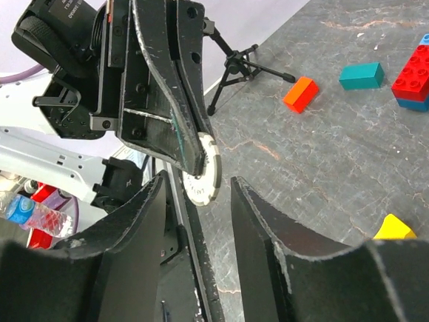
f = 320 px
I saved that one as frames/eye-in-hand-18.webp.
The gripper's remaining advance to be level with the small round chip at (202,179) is 0.4 inches.
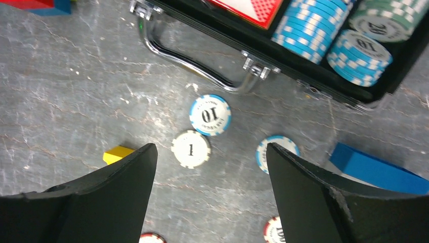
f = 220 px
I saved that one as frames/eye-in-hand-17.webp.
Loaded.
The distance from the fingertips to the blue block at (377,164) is 5.2 inches.
